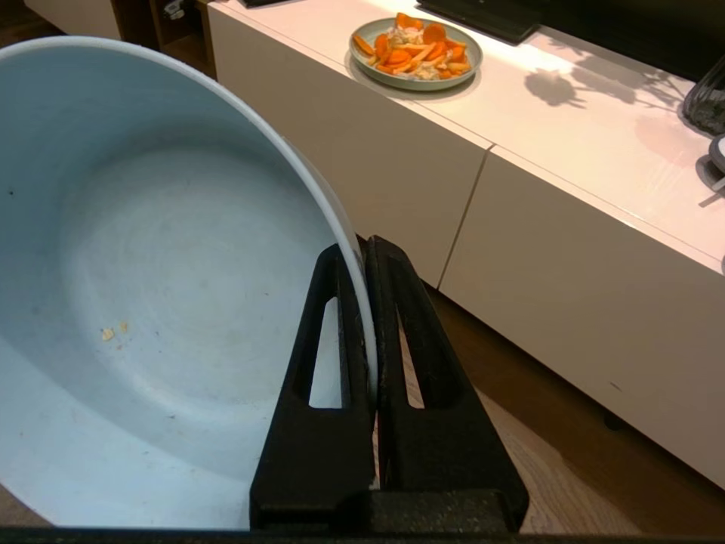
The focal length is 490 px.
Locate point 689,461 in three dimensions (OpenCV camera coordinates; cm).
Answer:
(45.2, 26.3, 71.1)

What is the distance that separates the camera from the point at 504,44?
32.49 inches

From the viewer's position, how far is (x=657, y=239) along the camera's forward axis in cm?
56.4

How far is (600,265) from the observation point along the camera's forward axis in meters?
0.627

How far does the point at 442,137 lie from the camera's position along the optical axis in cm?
67.2

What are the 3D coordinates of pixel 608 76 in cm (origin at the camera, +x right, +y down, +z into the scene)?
(37.7, -30.1, 78.6)

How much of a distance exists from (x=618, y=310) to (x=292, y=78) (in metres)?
0.599

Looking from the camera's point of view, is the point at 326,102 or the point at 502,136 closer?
the point at 502,136

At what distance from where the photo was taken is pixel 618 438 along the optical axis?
33.88 inches

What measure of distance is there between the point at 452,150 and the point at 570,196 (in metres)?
0.163

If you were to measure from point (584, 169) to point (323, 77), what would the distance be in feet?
1.304

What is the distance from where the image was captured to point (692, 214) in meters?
0.596

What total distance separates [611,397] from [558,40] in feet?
1.914

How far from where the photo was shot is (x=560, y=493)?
2.589ft

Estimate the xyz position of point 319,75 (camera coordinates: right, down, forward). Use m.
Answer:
(-0.069, -0.305, 0.761)

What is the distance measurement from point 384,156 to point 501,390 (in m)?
0.460

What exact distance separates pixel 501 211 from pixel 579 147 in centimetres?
12.5

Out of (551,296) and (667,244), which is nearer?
(667,244)

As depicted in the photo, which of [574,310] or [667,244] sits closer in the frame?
[667,244]

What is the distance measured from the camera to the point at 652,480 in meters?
0.819

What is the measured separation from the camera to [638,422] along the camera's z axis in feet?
2.412
